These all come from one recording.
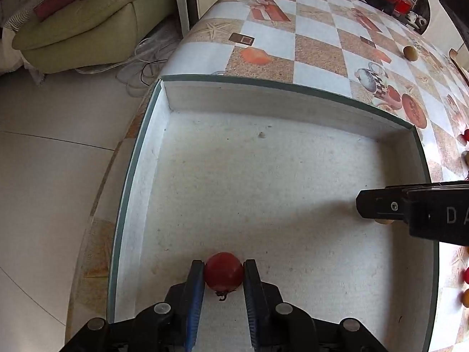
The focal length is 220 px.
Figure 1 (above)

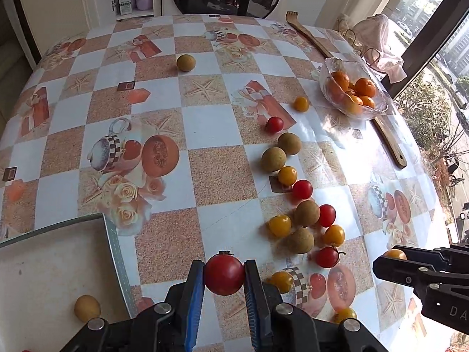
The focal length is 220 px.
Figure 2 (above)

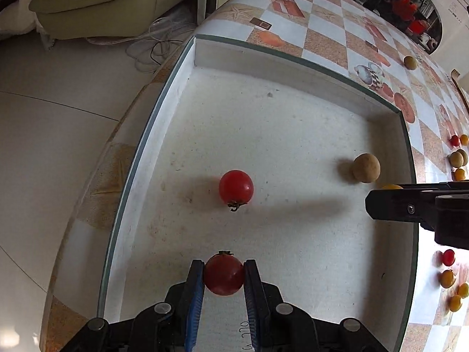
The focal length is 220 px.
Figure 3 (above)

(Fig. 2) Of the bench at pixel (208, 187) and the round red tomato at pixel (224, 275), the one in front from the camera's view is the round red tomato.
